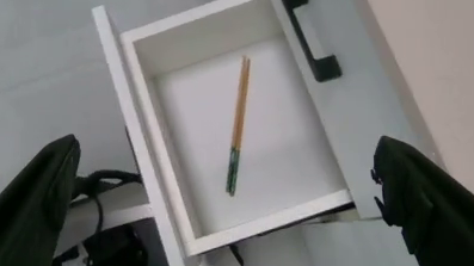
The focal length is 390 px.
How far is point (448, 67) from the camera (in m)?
0.22
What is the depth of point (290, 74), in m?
0.66
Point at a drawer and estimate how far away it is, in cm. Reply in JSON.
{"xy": [174, 57], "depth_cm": 64.5}
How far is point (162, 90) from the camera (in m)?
0.69
